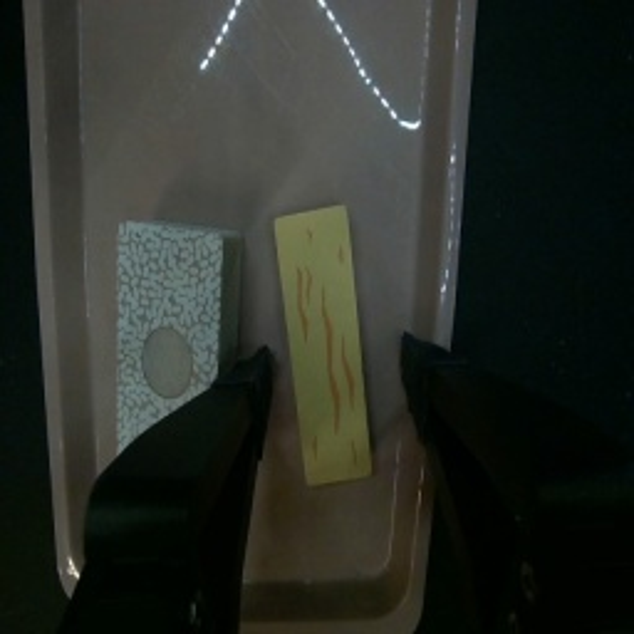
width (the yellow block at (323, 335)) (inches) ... 1.0
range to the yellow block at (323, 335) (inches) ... 5.5
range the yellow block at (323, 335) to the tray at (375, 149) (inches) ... 2.1
